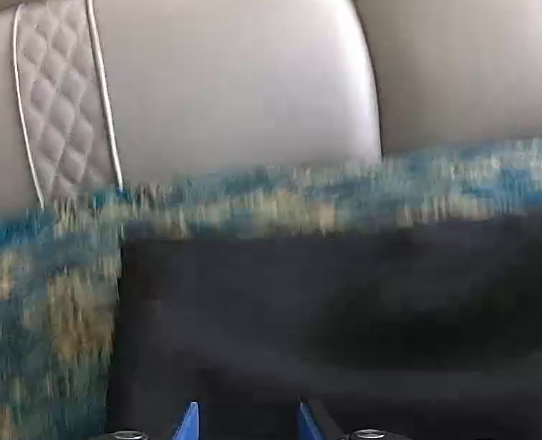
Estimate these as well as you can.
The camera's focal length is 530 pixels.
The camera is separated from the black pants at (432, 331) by 211 millimetres.
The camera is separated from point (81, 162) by 503 millimetres.
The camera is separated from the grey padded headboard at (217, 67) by 532 millimetres.
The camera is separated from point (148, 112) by 514 millimetres.
